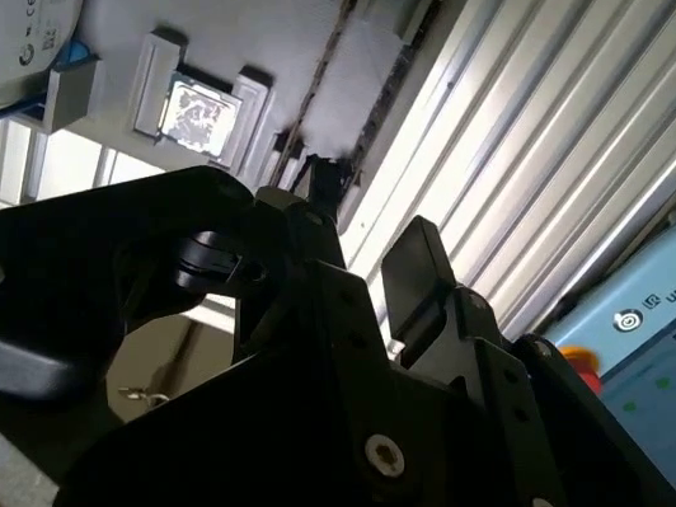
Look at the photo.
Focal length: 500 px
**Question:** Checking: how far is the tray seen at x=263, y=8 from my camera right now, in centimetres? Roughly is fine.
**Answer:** 24

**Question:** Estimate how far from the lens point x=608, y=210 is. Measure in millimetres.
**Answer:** 301

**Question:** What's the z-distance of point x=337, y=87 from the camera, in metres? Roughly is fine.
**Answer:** 0.26

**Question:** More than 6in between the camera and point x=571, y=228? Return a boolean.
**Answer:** true

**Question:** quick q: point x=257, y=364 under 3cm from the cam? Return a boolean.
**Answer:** false

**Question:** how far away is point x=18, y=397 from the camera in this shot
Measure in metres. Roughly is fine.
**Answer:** 0.06

